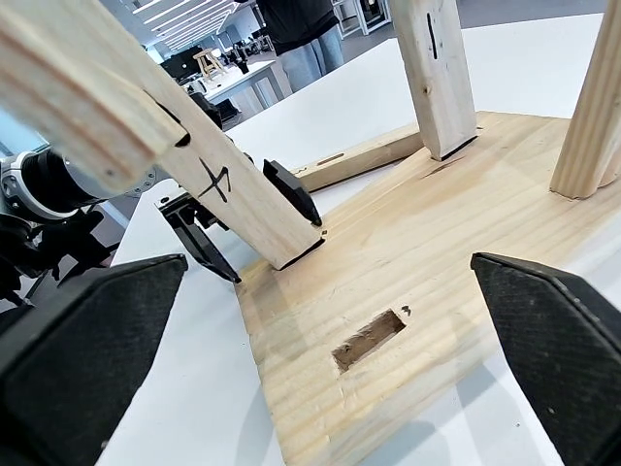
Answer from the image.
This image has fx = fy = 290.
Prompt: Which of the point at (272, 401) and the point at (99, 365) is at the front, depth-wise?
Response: The nearer one is the point at (99, 365).

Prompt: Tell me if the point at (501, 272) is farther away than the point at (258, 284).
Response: No.

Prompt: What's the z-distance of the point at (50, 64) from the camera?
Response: Its depth is about 10.2cm.

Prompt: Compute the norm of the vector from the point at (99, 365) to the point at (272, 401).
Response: roughly 8.7cm

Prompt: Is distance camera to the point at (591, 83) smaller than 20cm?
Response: Yes.

